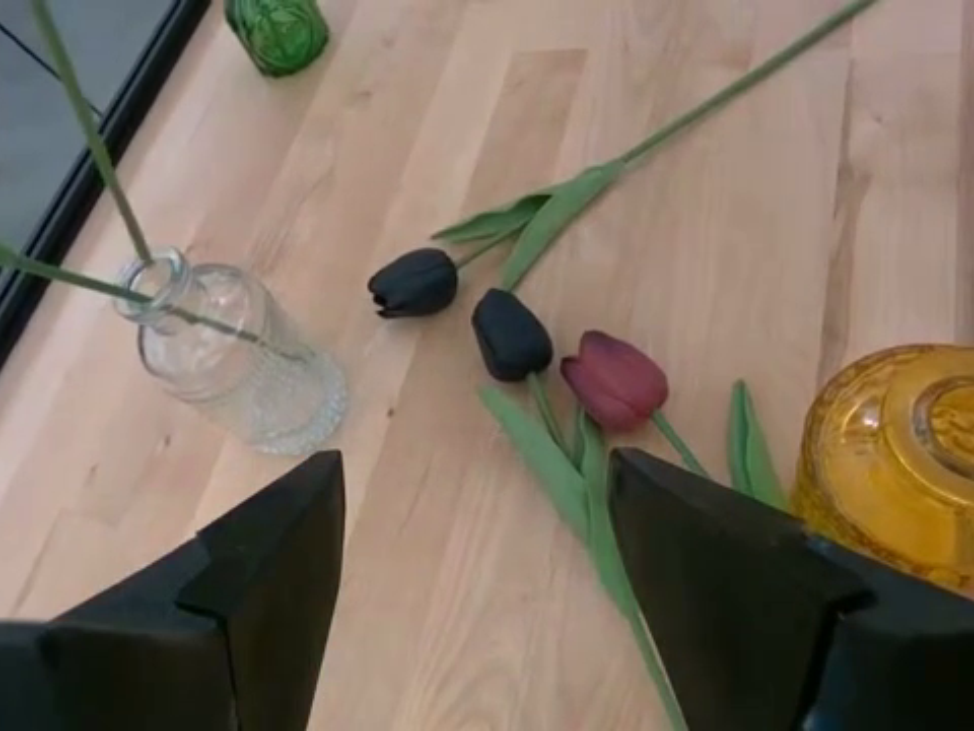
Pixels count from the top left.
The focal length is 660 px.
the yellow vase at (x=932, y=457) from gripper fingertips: 158 mm
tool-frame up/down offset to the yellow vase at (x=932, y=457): 31 mm down
